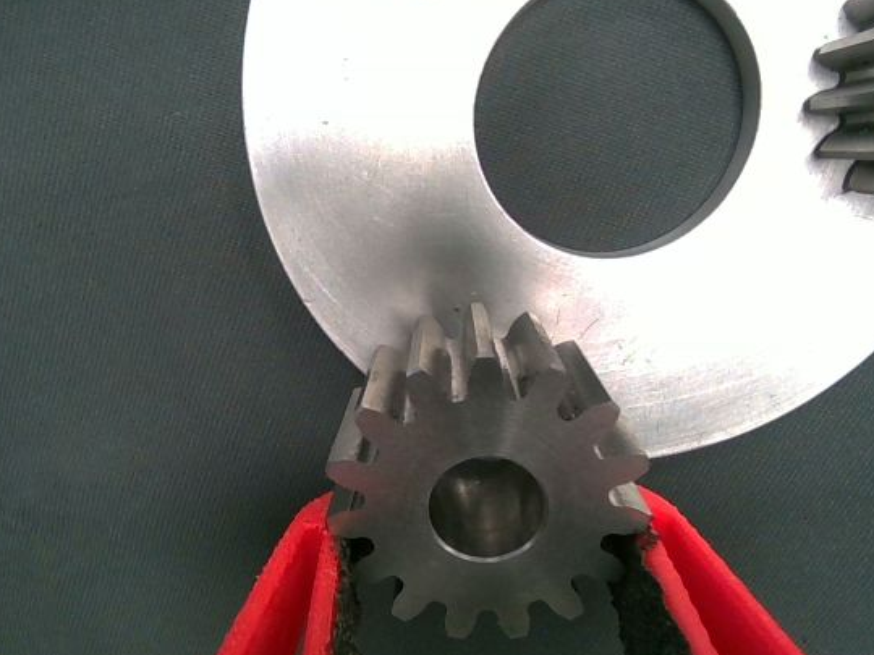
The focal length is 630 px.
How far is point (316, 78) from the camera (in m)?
0.113
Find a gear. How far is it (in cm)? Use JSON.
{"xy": [468, 431], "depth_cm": 7.7}
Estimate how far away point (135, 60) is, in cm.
12.1
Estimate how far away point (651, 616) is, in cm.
7.5
